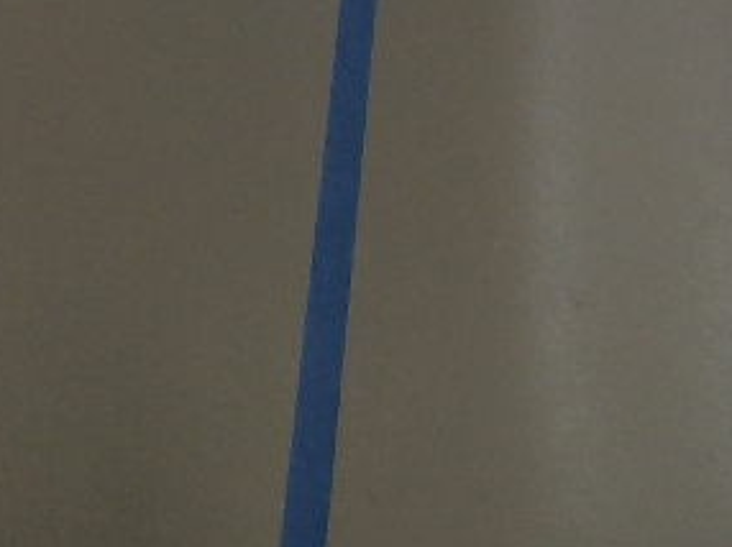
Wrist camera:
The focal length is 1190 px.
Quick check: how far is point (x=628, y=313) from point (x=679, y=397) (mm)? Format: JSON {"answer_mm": 25}
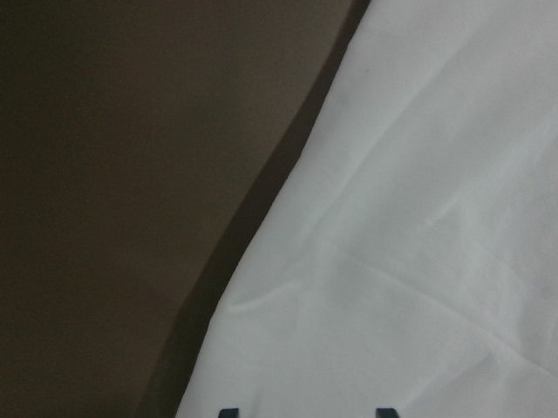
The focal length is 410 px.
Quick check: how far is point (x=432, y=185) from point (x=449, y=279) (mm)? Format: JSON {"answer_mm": 59}
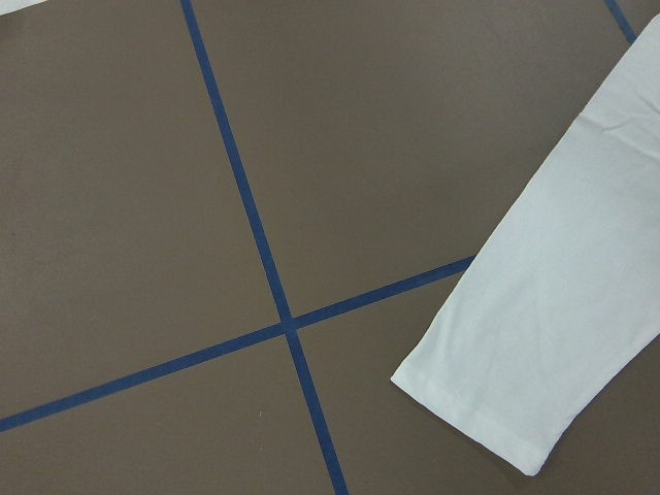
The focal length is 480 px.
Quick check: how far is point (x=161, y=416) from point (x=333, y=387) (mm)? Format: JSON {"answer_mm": 140}
